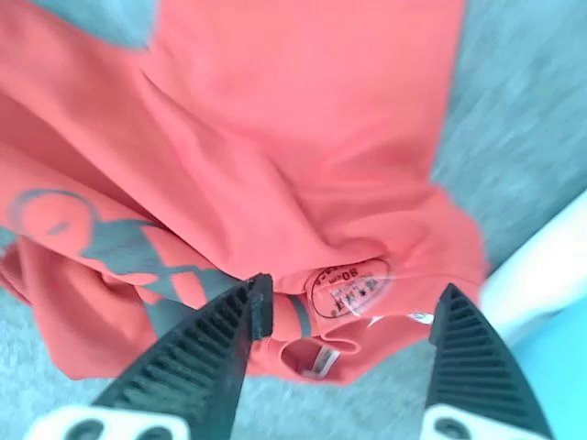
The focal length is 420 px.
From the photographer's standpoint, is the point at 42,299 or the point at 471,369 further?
the point at 42,299

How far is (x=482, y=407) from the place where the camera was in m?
0.078

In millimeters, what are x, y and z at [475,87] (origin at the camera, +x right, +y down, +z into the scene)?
(79, -54, 177)

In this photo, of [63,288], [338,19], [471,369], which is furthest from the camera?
[63,288]

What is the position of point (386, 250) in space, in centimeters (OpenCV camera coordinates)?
(4.7, 1.7, 20.1)

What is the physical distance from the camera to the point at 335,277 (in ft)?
0.664

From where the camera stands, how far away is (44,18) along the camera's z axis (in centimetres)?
16.0

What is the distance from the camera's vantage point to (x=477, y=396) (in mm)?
81

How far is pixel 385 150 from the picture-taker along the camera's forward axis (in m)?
0.184

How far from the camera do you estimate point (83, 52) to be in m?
0.163

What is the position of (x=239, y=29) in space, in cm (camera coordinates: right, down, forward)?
(-2.0, -7.4, 16.7)

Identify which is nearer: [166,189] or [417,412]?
[166,189]

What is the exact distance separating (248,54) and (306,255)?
9.2 cm

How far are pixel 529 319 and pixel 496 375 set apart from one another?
0.429ft

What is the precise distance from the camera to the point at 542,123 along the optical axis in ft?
0.599

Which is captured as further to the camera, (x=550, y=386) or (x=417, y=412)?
(x=417, y=412)

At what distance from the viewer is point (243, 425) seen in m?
0.266

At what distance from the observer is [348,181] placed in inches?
7.52

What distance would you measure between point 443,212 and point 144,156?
0.138 m

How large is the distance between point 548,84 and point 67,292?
0.804ft

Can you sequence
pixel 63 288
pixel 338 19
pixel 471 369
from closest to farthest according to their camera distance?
pixel 471 369 → pixel 338 19 → pixel 63 288

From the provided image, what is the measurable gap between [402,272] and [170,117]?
129 millimetres

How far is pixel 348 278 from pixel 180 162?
0.314ft
